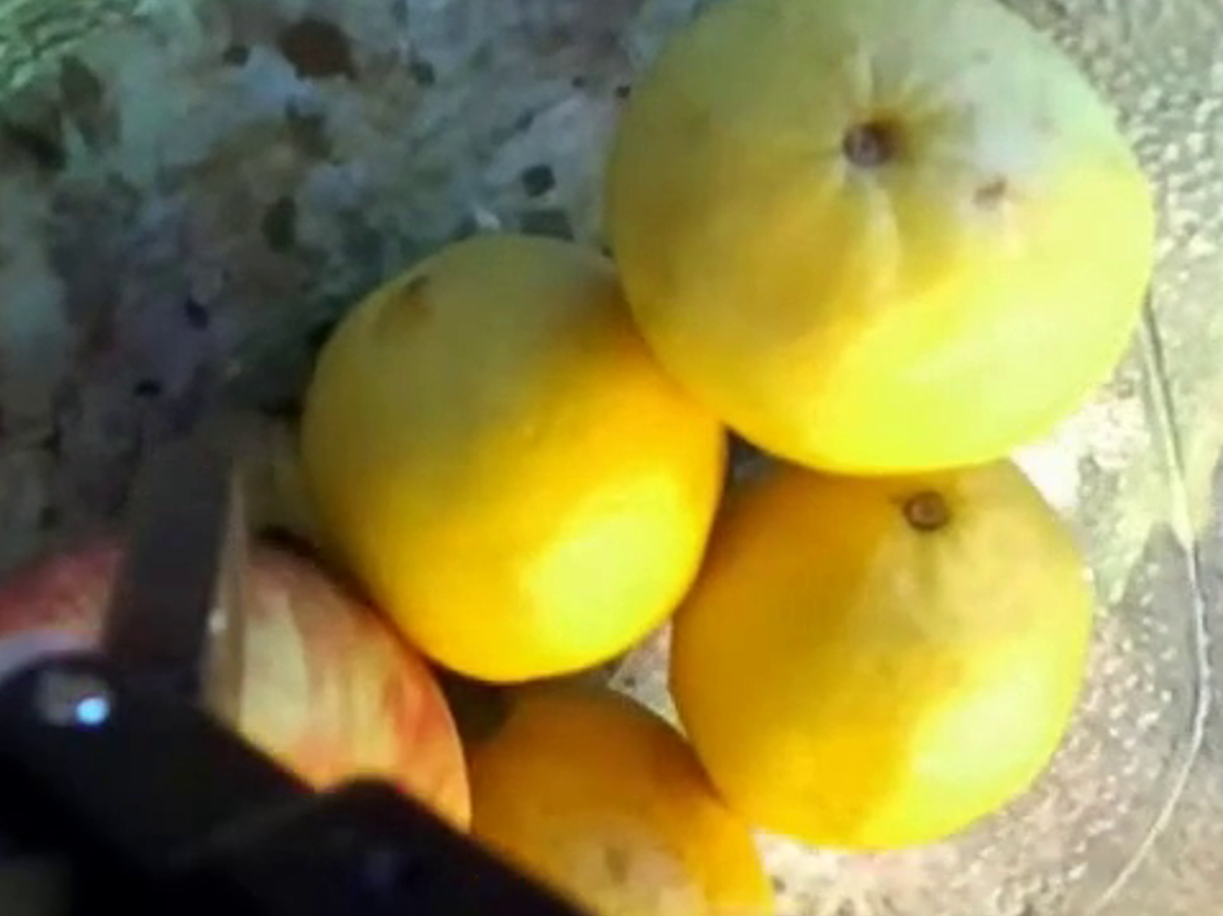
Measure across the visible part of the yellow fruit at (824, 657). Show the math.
Real size ~ 5.7 cm
Edges: (669, 657), (1088, 657)
Size in pixels = 1088 - 669 = 419 px
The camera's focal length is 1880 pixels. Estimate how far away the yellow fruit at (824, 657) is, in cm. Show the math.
Depth = focal length * real size / size in pixels = 1880 * 5.7 / 419 = 25.6 cm
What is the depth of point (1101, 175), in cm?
21.5
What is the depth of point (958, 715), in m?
0.250
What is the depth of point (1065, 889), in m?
0.348
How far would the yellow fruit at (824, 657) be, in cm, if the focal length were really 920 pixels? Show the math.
Depth = focal length * real size / size in pixels = 920 * 5.7 / 419 = 12.5 cm
